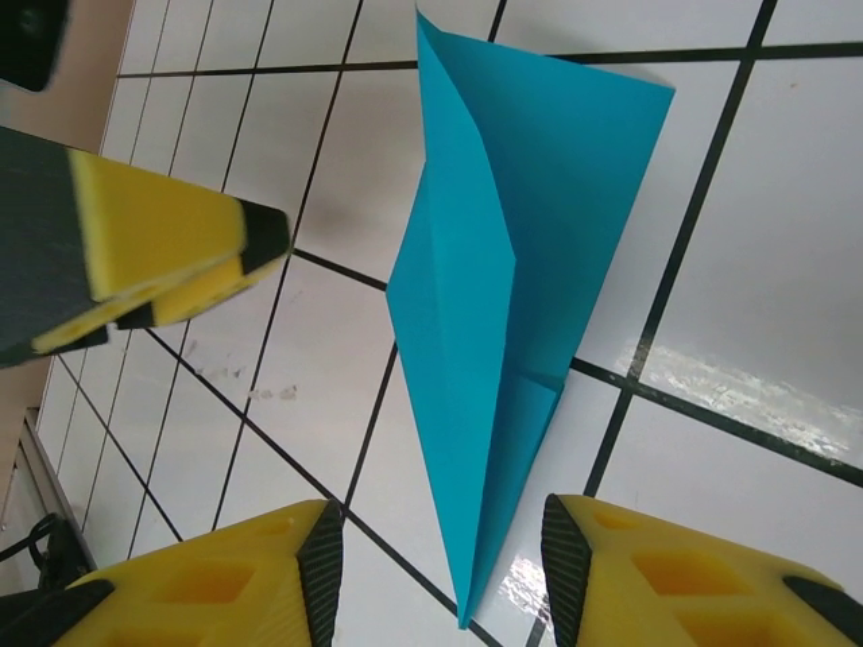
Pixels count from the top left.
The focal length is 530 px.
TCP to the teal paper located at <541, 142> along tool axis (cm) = 11.4
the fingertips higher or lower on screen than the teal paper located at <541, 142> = lower
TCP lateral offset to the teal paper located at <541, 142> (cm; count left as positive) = -3.3
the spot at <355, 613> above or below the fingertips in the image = below
